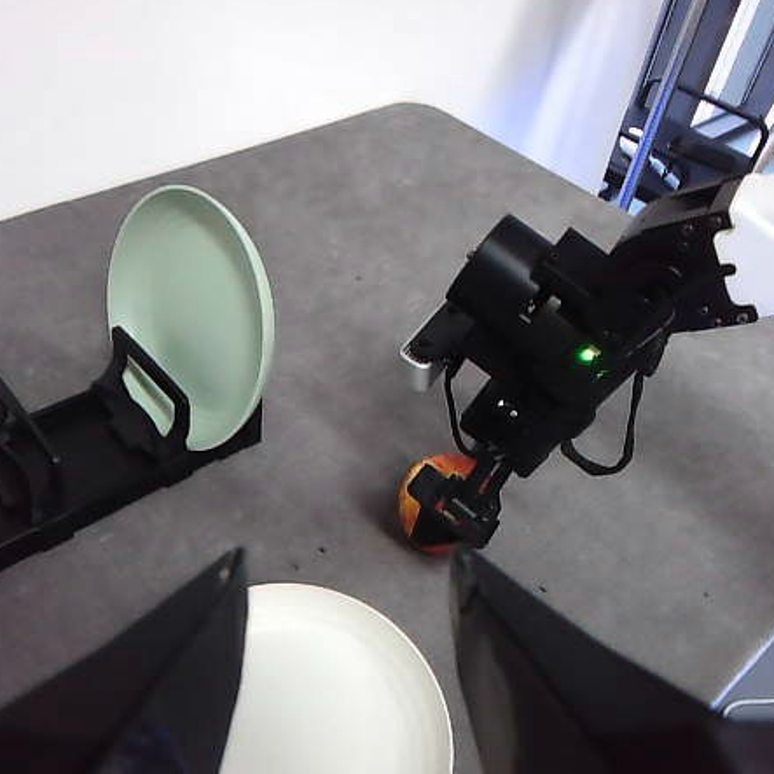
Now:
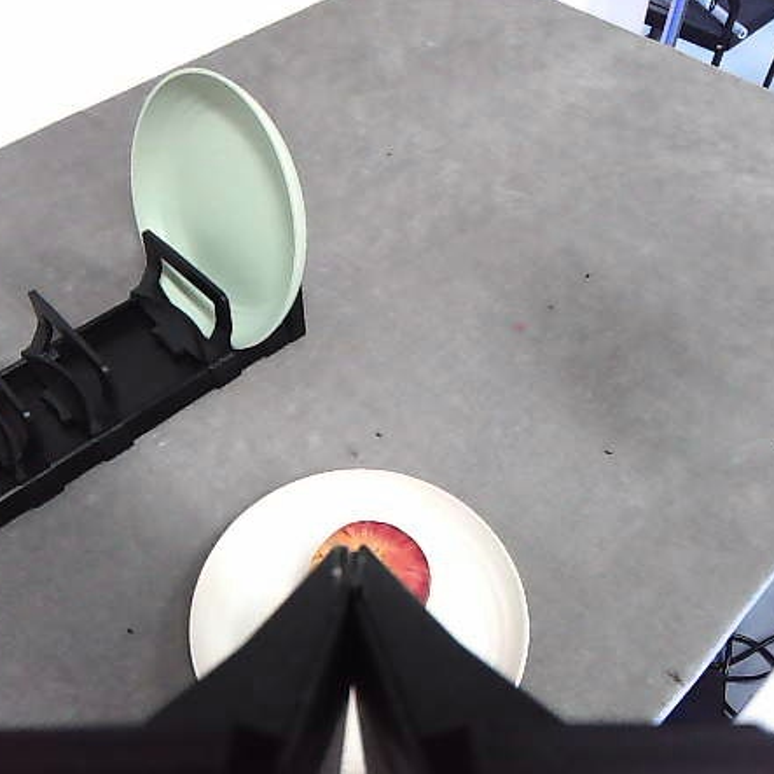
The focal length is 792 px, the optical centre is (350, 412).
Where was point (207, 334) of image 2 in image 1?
[163, 432]
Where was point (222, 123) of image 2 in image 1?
[203, 237]
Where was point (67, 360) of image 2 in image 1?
[17, 445]
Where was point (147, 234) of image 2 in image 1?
[117, 330]
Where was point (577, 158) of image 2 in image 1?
hidden
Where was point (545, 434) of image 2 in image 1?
hidden
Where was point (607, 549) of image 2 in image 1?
hidden
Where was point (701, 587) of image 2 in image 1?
hidden
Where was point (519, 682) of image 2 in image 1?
out of view
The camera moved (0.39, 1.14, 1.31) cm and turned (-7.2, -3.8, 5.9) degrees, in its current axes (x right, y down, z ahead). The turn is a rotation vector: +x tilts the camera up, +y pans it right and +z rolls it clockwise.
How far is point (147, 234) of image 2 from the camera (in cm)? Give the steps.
Same point in image 1: (117, 330)
Lens distortion: small
Without the rotation = (117, 330) rotated by (7.2, 3.8, -5.9) degrees = (157, 252)
Disparity in y = 252 - 234 = 18 px
Pixels from centre = 252 - 412 = -160 px
Depth = (focal length * move down - pixels from centre * move ahead) / disparity = (792 * 1.14 - (-160) * 1.31) / 18 = (902.88 - (-209.6)) / 18 = 1112.48 / 18 = 61.8 cm
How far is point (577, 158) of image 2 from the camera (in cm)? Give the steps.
Same point in image 1: hidden, so can't triangulate
Depth: about 80.0 cm
